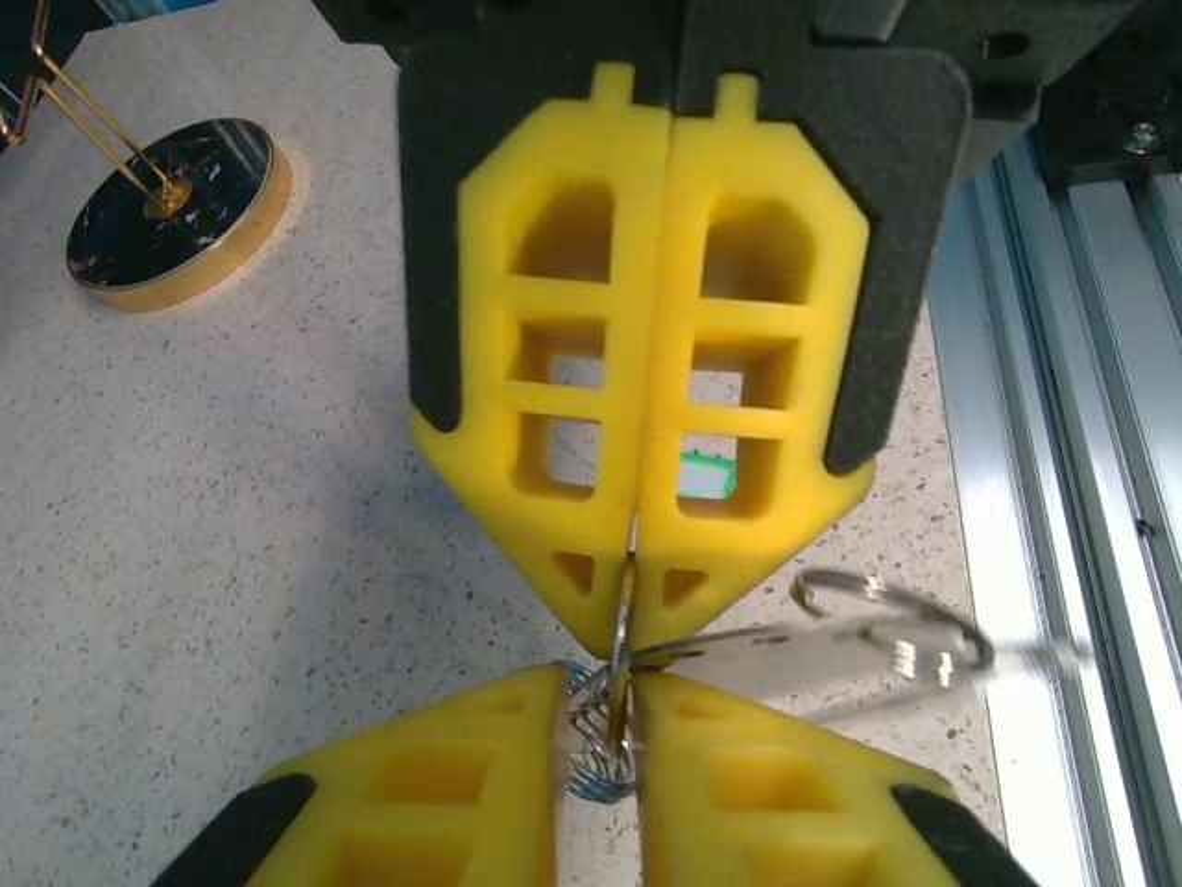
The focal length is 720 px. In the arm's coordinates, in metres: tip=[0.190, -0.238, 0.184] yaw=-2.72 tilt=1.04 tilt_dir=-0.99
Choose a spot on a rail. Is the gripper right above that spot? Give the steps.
Rail: at (1090, 462)
Spot straight below the gripper: (738, 809)
Error right in the picture ≈ 0.139 m
Error up in the picture ≈ 0.111 m
Picture right, in the arm's axes = (cos(yaw), sin(yaw)) = (cos(-2.72), sin(-2.72)) = (-0.912, -0.409)
Picture up, in the arm's axes = (-sin(yaw), cos(yaw)) = (0.409, -0.912)
Move = error right × picture right + error up × picture up = 0.139 × (-0.912, -0.409) + 0.111 × (0.409, -0.912) = (-0.081, -0.158) m
Target = tip + move = (0.190, -0.238) + (-0.081, -0.158) = (0.109, -0.396) m
Length of the move = √((-0.081)² + (-0.158)²) = 0.178 m
Lined up (within 0.02 m)? 0.178 ≥ 0.02, so no
